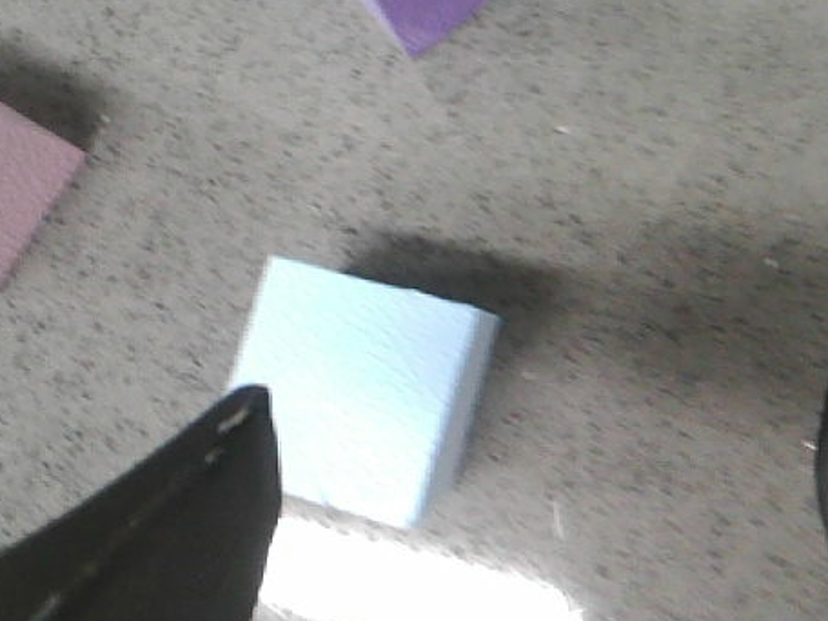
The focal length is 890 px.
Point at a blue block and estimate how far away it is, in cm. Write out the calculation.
Pixel: (369, 367)
Edge pixels: (323, 504), (384, 285)
Apparent size = sqrt((384 - 323)^2 + (504 - 285)^2) = 227 px
Actual size: about 5.7 cm
Distance = focal length * actual size / apparent size = 890 * 5.7 / 227 = 22.3 cm
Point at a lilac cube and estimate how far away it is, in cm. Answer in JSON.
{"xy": [22, 167], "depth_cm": 28.7}
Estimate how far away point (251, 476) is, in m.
0.096
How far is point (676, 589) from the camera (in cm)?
28.2
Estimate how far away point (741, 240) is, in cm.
30.1
